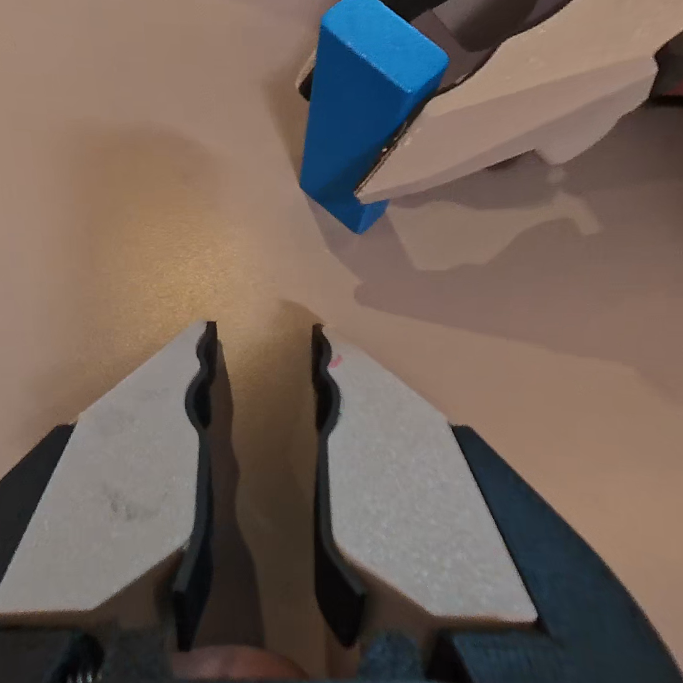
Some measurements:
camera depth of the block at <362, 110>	0.133 m.
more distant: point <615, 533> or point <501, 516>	Point <615, 533>.
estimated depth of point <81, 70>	0.179 m.
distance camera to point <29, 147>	0.166 m.
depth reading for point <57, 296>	0.151 m.
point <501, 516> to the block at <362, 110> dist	0.102 m.
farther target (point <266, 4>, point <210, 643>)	Point <266, 4>.
